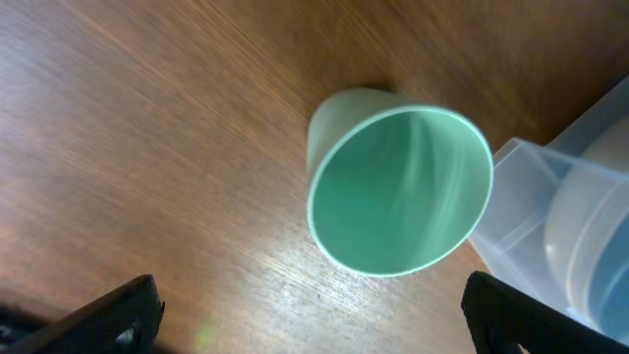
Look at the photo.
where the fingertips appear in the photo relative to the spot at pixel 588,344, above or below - above
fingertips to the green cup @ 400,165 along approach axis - 107mm
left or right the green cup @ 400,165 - right
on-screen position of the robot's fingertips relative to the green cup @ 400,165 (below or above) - below
